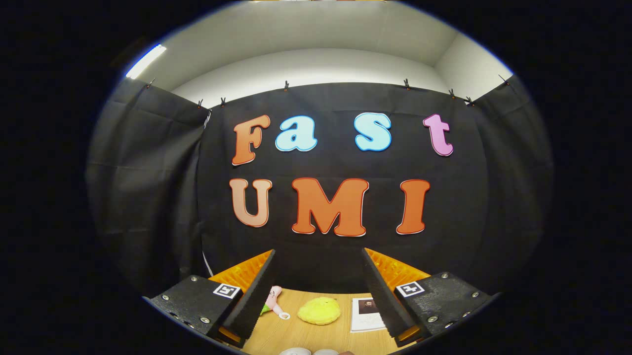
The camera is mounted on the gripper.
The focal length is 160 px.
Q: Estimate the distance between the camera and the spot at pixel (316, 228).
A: roughly 77.9 cm
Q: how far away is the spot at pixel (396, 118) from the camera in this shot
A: roughly 75.0 cm
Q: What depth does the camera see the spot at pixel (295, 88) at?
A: roughly 88.8 cm
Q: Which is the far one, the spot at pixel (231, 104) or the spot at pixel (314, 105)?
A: the spot at pixel (231, 104)
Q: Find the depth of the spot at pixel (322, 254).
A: roughly 76.2 cm
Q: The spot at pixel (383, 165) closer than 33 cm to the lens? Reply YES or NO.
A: NO
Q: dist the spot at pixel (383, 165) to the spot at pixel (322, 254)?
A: roughly 59.4 cm
